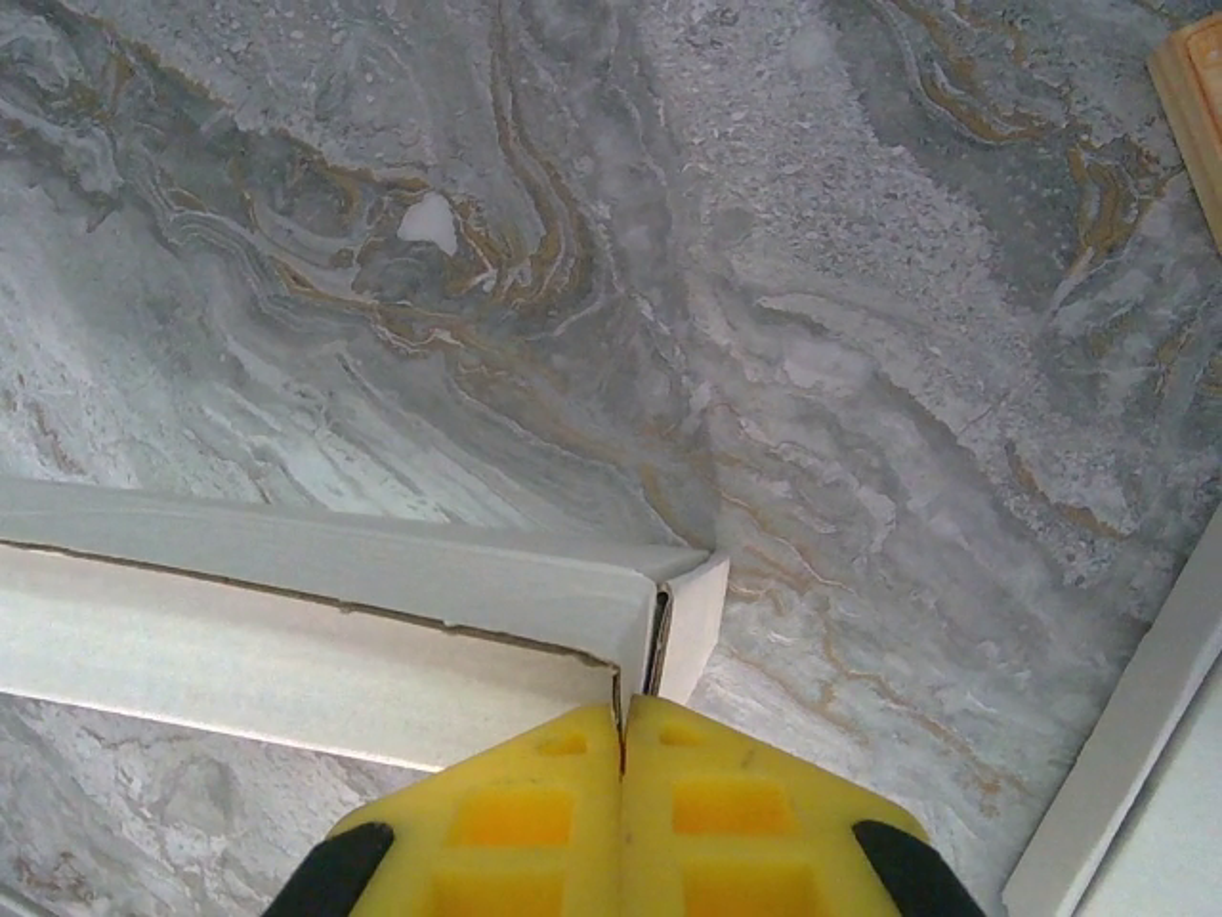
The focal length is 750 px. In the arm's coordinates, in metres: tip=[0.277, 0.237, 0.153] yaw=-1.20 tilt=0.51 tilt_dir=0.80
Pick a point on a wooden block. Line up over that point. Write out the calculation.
Wooden block: at (1186, 67)
Going straight down, the gripper lands at: (715, 590)
Offset right in the image ≈ 0.120 m
Offset up in the image ≈ 0.132 m
Image right, in the arm's axes = (cos(yaw), sin(yaw)) = (cos(-1.20), sin(-1.20)) = (0.362, -0.932)
Image up, in the arm's axes = (-sin(yaw), cos(yaw)) = (0.932, 0.362)
Move = offset right × image right + offset up × image up = 0.120 × (0.362, -0.932) + 0.132 × (0.932, 0.362) = (0.166, -0.064) m
Goal = tip + move = (0.277, 0.237) + (0.166, -0.064) = (0.443, 0.173) m
Length of the move = √(0.166² + (-0.064)²) = 0.178 m
Already lined up (within 0.02 m)? 0.178 ≥ 0.02, so no
